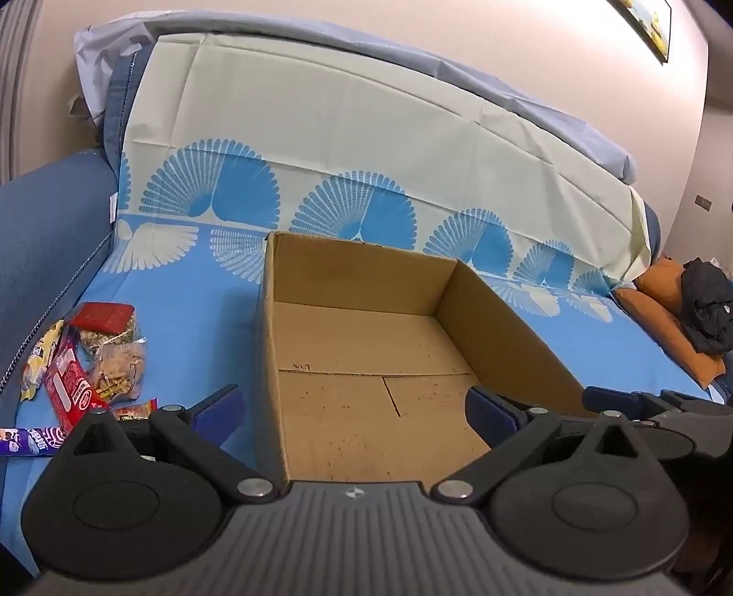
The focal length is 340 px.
Operator: How far apart, point to point, are the red packet @ (x=69, y=390) and the spot at (x=225, y=124)?
a) 34.5 inches
b) 20.5 inches
c) 7.2 inches
d) 12.1 inches
Robot: b) 20.5 inches
Operator: Please report the distance between the lens and the red packet @ (x=69, y=390).
a) 5.9 inches
b) 13.8 inches
c) 21.2 inches
d) 9.0 inches
Robot: d) 9.0 inches
Operator: The spot at (x=639, y=231) or the spot at (x=225, y=124): which one is farther away from the camera?
a) the spot at (x=225, y=124)
b) the spot at (x=639, y=231)
Robot: b) the spot at (x=639, y=231)
Operator: What's the depth to the spot at (x=600, y=329)?
a) 64.3 inches
b) 292.9 inches
c) 137.3 inches
d) 30.2 inches
Robot: d) 30.2 inches
Operator: Distance from camera: which is greater, the spot at (x=134, y=217) or the spot at (x=393, y=194)?
a) the spot at (x=393, y=194)
b) the spot at (x=134, y=217)
Robot: a) the spot at (x=393, y=194)
Operator: Distance of the spot at (x=114, y=173) from the lens?
a) 9.1 inches
b) 18.6 inches
c) 4.5 inches
Robot: b) 18.6 inches
